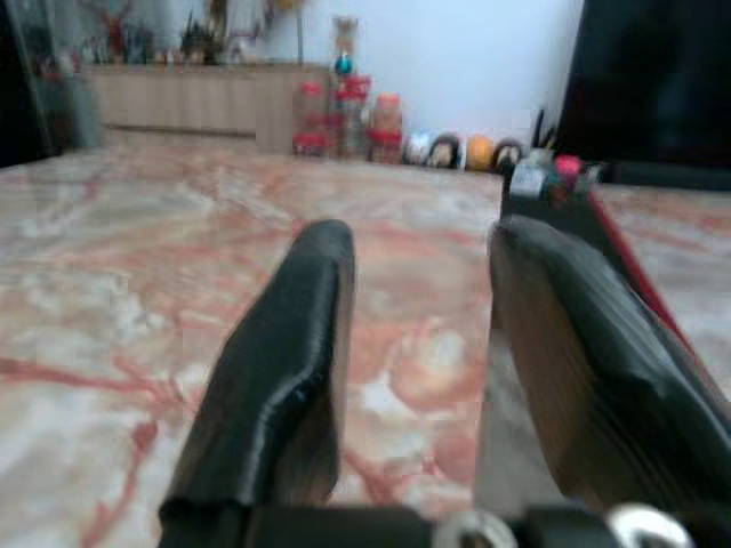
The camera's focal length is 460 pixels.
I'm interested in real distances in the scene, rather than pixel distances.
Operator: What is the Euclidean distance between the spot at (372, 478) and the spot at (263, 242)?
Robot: 36.3 centimeters
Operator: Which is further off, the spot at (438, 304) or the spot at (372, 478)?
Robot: The spot at (438, 304)
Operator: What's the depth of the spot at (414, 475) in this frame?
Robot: 25.4 centimeters
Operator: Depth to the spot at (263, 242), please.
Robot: 55.8 centimeters
